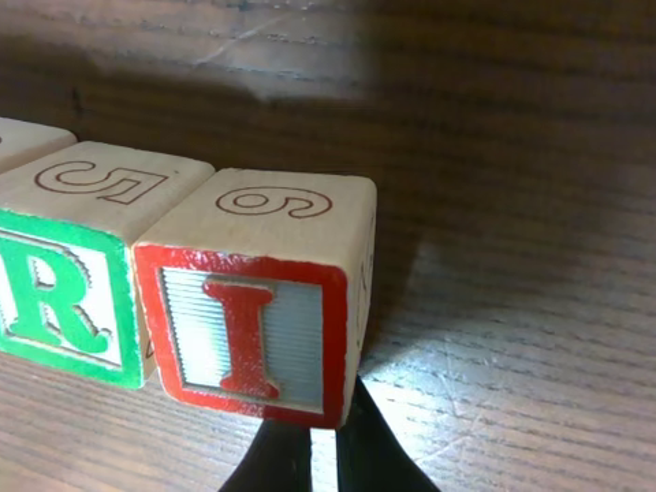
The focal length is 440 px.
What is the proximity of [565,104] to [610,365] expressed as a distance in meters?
0.052

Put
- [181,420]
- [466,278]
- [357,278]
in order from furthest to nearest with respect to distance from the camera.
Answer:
[181,420] → [466,278] → [357,278]

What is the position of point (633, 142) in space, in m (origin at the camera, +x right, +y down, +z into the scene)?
(0.046, -0.016, 0.068)

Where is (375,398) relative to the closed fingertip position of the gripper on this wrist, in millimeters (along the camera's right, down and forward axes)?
(15, 1, 8)

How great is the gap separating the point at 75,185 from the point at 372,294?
5.7 centimetres

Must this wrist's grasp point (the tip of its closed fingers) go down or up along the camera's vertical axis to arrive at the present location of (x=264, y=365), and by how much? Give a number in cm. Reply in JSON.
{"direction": "up", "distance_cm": 1.7}

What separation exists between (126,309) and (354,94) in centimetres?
4.9

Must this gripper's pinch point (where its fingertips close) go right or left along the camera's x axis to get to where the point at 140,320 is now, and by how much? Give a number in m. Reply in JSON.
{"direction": "left", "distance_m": 0.024}

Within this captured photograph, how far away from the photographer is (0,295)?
6.8 centimetres

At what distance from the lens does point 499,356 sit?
9.1 centimetres

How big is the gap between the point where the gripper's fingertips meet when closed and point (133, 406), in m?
0.060

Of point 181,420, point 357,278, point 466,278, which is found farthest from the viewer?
point 181,420

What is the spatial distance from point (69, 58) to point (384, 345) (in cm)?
8.3

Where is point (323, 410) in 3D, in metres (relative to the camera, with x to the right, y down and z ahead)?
(-0.001, 0.025, 0.067)

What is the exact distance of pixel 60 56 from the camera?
7.9 centimetres

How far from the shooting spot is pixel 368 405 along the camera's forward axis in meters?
0.076

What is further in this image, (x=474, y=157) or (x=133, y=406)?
(x=133, y=406)

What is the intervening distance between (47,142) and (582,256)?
0.098 m

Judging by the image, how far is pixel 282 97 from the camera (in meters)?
0.075

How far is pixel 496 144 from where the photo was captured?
7.2 cm

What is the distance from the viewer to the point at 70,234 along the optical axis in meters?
0.059

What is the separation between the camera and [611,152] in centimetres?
6.9

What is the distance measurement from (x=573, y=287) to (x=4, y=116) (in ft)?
0.378

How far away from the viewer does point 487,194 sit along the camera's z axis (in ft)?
0.249

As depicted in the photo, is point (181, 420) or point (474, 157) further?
point (181, 420)

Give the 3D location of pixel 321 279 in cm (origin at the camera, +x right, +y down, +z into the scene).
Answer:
(-0.1, 0.4, 5.7)
